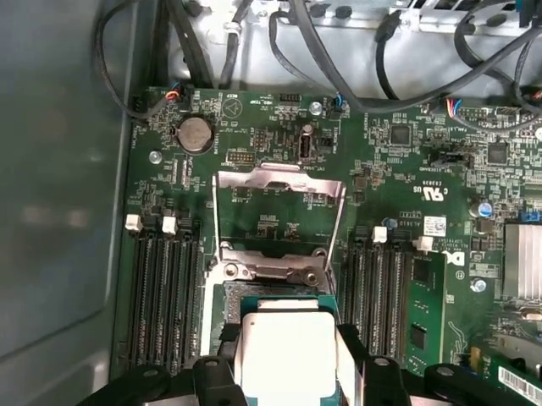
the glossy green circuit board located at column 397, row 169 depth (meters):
0.200
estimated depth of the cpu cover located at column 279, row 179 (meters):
0.191
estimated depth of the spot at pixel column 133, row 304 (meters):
0.196
